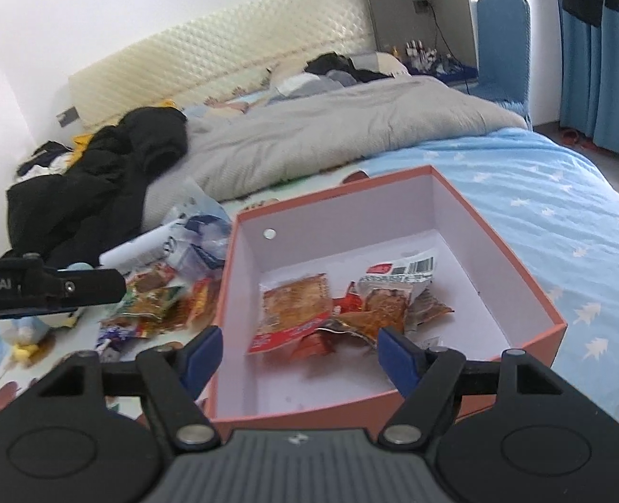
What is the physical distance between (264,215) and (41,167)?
6.144 feet

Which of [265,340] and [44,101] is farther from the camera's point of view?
[44,101]

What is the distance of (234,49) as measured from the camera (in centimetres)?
168.9

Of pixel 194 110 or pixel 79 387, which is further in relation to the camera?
pixel 194 110

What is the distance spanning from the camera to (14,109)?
5.100 feet

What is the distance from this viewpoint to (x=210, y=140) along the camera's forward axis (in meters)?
0.910

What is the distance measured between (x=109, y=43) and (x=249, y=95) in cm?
95.9

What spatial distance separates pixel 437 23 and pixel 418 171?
1.815m

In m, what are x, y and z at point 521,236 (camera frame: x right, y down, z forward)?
(0.338, -0.024, 0.490)

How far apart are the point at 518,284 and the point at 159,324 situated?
507 mm

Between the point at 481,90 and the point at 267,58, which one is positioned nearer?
the point at 481,90

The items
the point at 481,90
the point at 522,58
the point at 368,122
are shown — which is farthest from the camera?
the point at 481,90

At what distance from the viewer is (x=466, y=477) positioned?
44mm

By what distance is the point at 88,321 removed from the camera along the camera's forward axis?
0.584m

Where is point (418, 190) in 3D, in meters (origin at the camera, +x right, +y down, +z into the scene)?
(0.167, -0.093, 0.516)

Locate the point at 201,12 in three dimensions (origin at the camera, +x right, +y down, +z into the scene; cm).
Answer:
(-60.1, -135.8, 160.1)

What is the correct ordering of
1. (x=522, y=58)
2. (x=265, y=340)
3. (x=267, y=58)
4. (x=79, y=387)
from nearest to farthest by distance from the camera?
(x=79, y=387) → (x=265, y=340) → (x=522, y=58) → (x=267, y=58)

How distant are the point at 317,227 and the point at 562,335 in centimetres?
38.2

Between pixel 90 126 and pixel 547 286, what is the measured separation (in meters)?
2.273

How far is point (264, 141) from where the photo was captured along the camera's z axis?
0.859 meters

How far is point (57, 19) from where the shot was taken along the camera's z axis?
1.386m

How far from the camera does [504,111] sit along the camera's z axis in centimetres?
77.4

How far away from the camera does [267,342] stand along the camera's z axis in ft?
1.359
